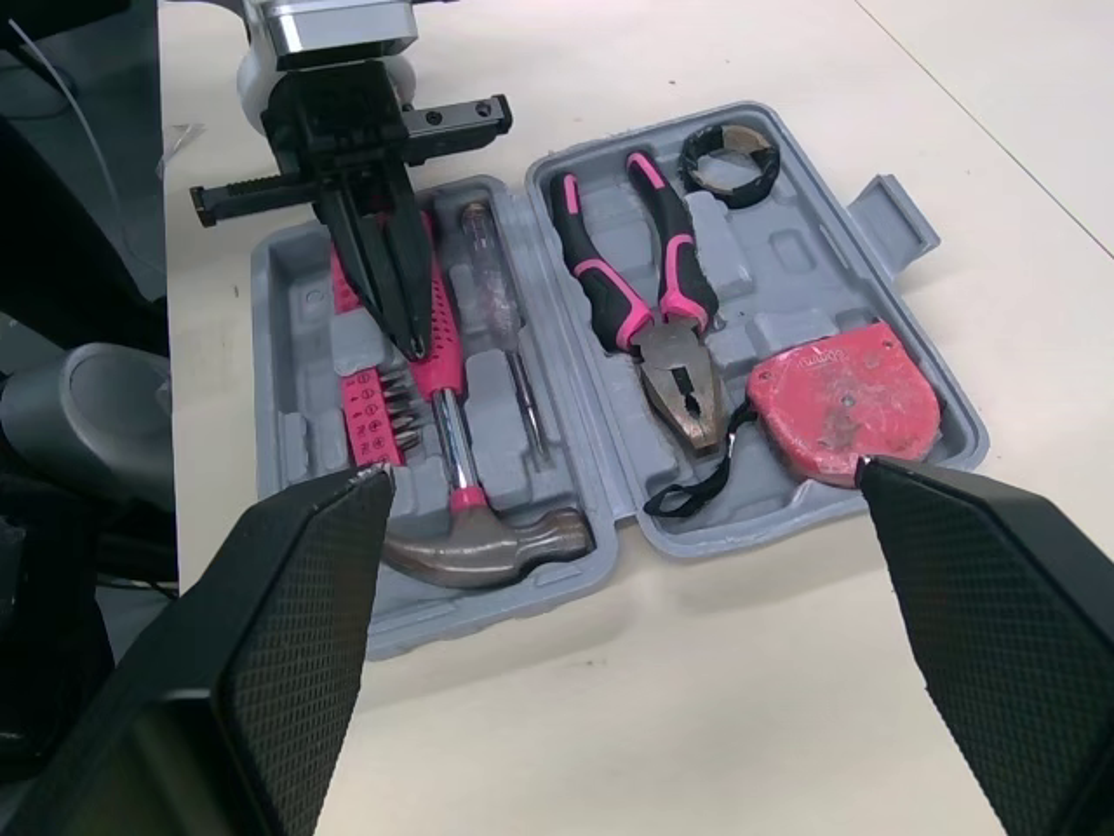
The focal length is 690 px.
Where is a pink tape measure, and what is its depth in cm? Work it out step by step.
Location: (834, 399)
Edges: (771, 438), (922, 375)
Size in pixels = sqrt((922 - 771)**2 + (438 - 375)**2) = 164 px
Physical size ~ 5.8 cm
Depth = focal length * physical size / size in pixels = 690 * 5.8 / 164 = 24.4 cm
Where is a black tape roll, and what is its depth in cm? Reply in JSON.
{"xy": [728, 161], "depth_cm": 31.3}
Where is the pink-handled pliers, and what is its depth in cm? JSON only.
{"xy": [672, 350], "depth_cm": 25.7}
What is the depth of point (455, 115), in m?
0.25
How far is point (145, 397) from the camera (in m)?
0.39
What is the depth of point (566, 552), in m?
0.23
